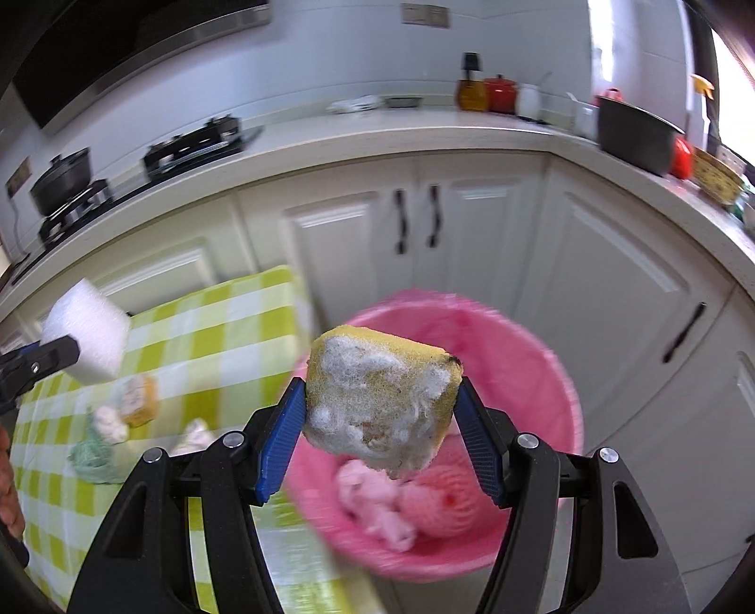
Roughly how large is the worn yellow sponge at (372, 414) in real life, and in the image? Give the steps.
Real size ≈ 5.2 cm
Edge pixels: (361, 459), (394, 335)
Apparent size = sqrt((394 - 361)^2 + (459 - 335)^2) = 128 px
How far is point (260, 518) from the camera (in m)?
0.197
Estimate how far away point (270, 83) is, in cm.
64.9
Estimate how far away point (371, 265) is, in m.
0.544
